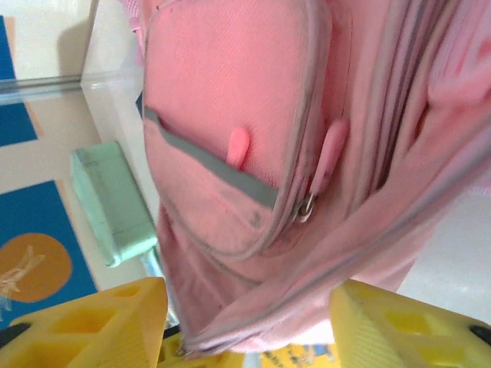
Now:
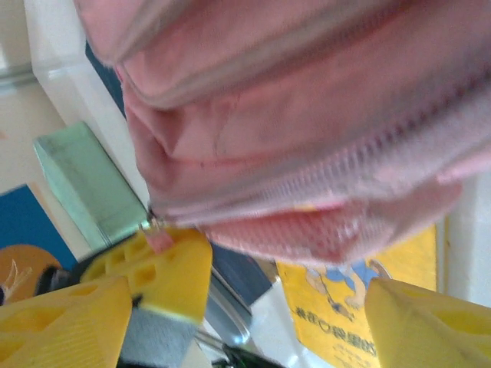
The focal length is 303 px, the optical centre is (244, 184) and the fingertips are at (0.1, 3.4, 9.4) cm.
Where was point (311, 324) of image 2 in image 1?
[273, 366]
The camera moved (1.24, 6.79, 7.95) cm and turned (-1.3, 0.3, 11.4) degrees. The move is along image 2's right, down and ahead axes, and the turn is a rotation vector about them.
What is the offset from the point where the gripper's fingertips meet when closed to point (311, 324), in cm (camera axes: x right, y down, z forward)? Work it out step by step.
Match in image 1: (273, 366)
Lens distortion: small, but the parallax is too slight for a reliable depth
Depth by eye ≈ 30.3 cm
Right of the camera ≈ 6.8 cm
Down from the camera ≈ 14.2 cm
Offset = (right, down, depth) − fingertips = (6.8, 14.2, 30.3) − (0.1, 3.4, 9.4) = (6.7, 10.8, 20.9) cm
If I closed now, would that point be between the fingertips? no
